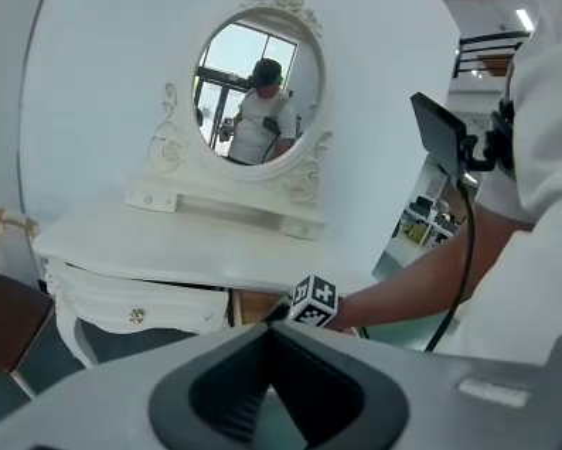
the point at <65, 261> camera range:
34.0 cm
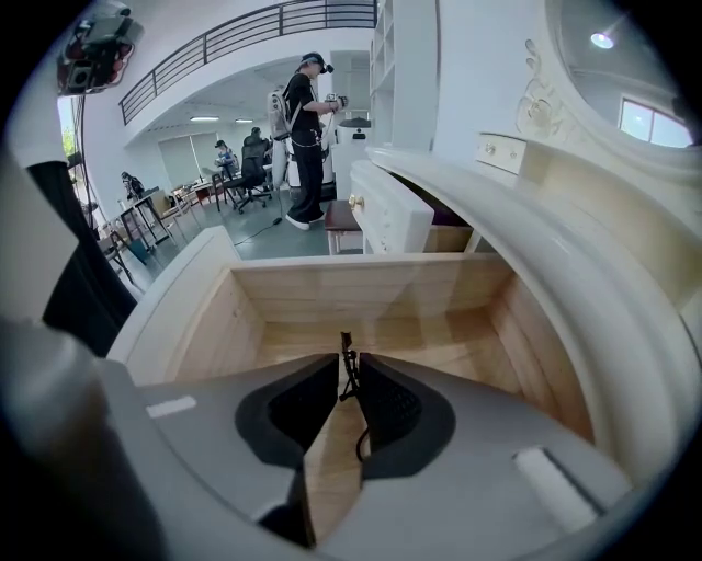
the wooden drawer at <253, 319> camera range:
14.1 cm
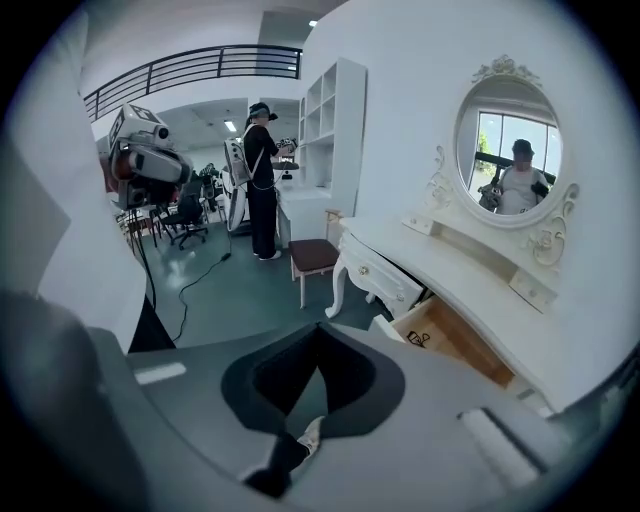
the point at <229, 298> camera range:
122.7 cm
